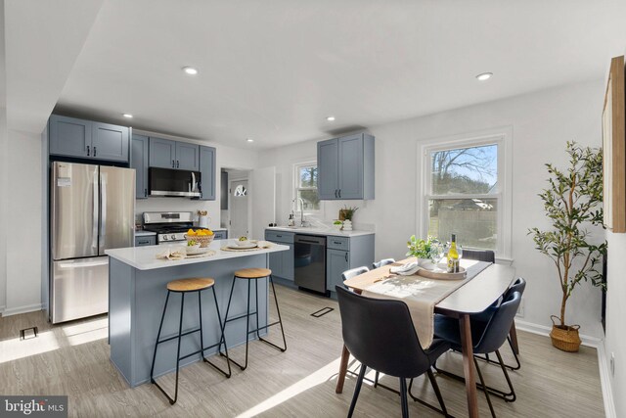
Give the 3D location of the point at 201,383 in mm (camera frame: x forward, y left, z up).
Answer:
(2303, 850, -1322)

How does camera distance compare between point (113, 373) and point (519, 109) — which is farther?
point (519, 109)

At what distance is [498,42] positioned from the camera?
2.26m

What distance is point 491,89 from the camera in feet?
10.4

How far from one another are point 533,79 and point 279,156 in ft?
14.0

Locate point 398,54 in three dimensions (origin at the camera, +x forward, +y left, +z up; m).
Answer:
(2.45, -0.69, 1.25)

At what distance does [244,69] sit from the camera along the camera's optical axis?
2730 mm

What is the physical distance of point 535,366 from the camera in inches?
100

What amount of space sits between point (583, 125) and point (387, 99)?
190 cm

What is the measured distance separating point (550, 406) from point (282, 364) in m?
1.94

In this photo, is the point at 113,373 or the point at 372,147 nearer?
the point at 113,373

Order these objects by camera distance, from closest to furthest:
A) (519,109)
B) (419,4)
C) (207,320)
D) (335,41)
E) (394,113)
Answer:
(419,4), (335,41), (207,320), (519,109), (394,113)

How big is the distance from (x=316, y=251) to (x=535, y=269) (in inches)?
105

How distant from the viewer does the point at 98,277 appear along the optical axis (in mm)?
3615

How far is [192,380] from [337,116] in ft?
11.1

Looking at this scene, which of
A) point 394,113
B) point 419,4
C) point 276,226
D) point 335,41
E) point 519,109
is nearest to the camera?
point 419,4

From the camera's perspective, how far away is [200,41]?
7.42 ft

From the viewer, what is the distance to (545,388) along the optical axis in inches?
88.6

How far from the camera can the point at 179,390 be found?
2213 millimetres

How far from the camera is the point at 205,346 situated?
2697 mm

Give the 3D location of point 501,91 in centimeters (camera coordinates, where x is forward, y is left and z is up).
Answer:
(321, -199, 124)

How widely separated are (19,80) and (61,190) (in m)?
1.44

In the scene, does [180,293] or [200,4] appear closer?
[200,4]
